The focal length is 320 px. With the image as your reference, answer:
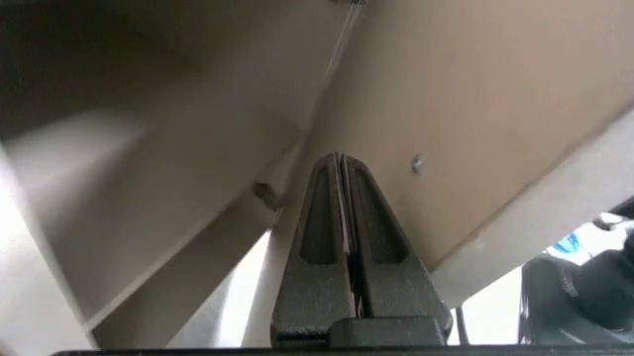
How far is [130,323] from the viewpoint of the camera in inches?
19.21

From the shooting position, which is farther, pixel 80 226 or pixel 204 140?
pixel 204 140

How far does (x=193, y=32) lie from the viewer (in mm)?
528

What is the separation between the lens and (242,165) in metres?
0.437

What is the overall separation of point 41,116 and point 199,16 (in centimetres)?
26.4

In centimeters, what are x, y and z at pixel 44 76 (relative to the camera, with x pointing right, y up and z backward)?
(-37.4, 14.6, -43.8)

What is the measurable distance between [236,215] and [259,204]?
5.6cm

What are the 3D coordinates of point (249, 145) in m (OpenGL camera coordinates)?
(-0.098, 0.053, -0.470)

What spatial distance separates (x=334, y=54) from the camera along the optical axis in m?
0.449

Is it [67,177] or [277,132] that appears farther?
[277,132]

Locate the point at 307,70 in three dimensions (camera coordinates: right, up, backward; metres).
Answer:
(-0.014, 0.167, -0.482)

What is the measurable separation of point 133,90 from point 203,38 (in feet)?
0.466

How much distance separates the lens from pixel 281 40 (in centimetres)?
47.1

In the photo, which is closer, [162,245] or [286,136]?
[162,245]

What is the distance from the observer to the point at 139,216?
341 mm

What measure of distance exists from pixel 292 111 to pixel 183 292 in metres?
0.359

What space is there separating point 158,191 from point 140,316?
0.258 meters

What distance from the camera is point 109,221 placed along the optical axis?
327 mm

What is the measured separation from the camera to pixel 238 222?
2.199 ft

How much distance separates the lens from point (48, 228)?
300 mm

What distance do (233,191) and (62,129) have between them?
0.218m
